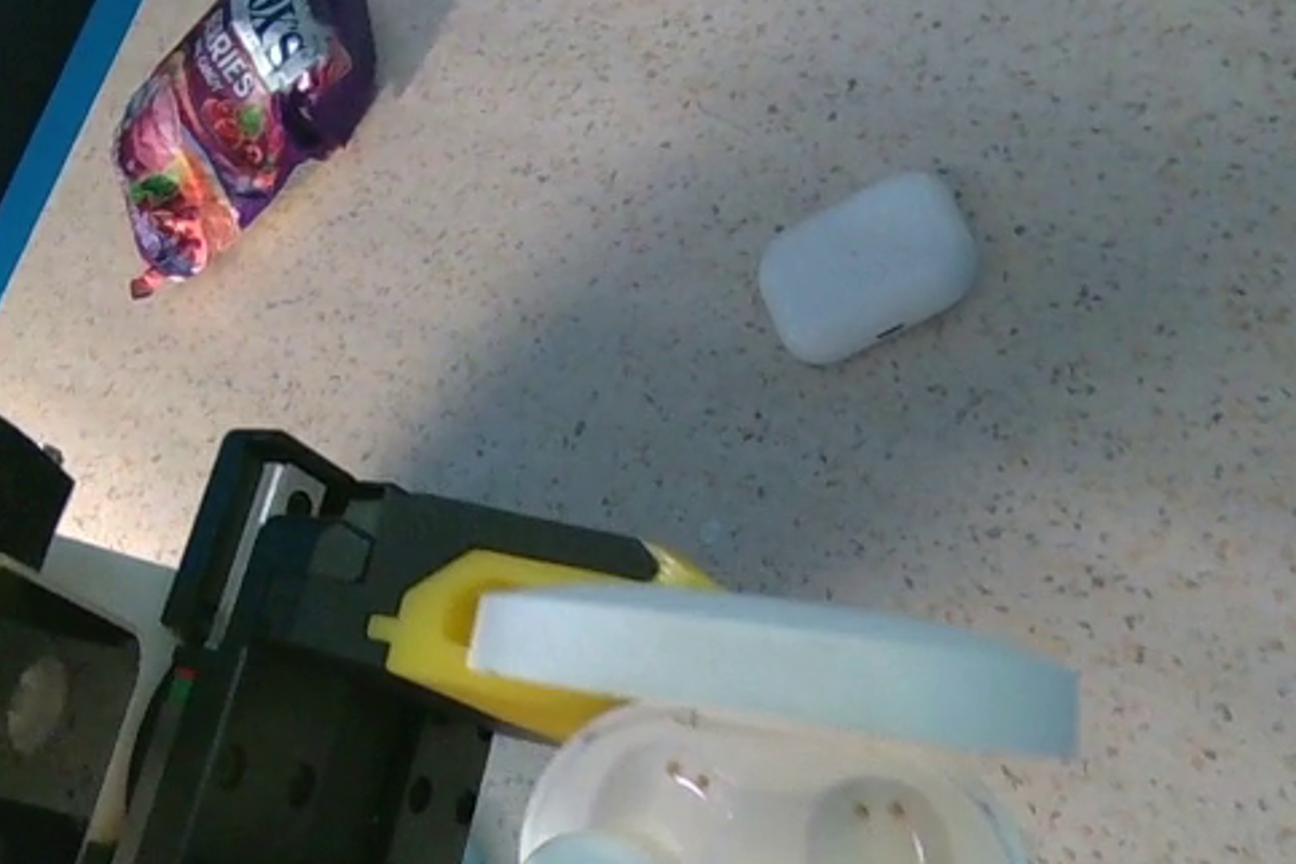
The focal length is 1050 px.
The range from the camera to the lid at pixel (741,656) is 8.8 centimetres.
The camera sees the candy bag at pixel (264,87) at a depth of 43.7 centimetres.
